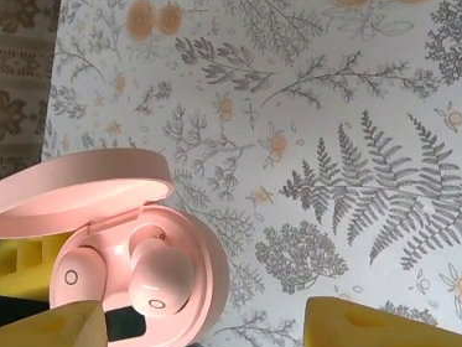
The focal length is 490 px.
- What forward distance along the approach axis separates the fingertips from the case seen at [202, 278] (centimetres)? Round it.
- 3 centimeters
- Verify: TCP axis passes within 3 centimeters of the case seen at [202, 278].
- yes
